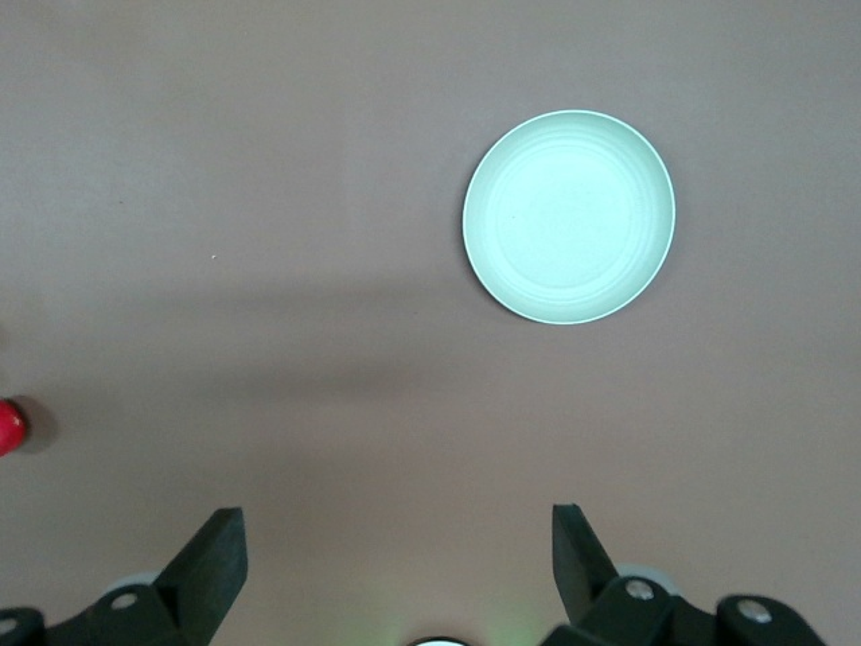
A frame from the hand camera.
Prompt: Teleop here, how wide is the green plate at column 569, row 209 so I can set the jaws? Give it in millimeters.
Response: 227 millimeters or so.

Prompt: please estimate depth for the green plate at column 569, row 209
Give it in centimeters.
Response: Approximately 56.8 centimeters.

